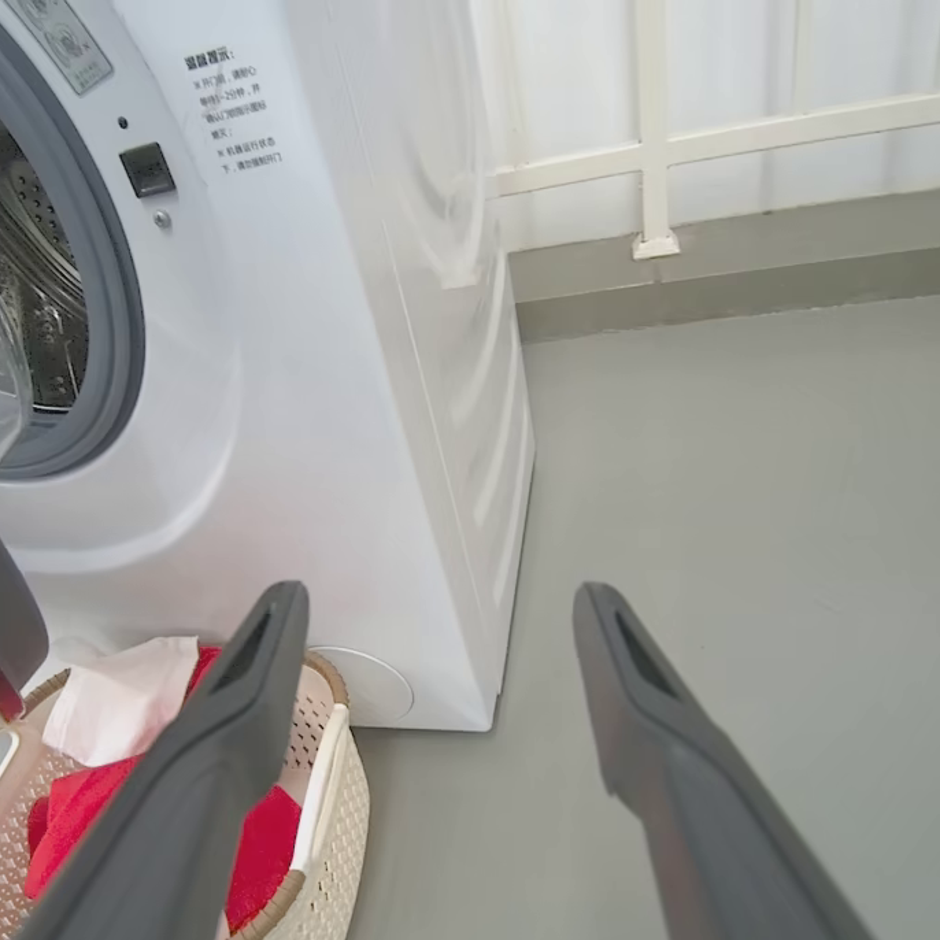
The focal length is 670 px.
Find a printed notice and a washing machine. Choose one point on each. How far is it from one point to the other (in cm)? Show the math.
Printed notice: pixel (221, 77), depth ≈ 28.7 cm
Washing machine: pixel (196, 169), depth ≈ 31.5 cm
Offset across the image ≈ 3.3 cm
Depth offset = 31.5 - 28.7 = 2.8 cm
Total distance = sqrt(offset across the image^2 + depth offset^2) = sqrt(3.3^2 + 2.8^2) = 4.3 cm
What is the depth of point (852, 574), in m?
0.61
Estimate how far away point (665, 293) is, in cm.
104.1
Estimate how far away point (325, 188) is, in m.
0.31
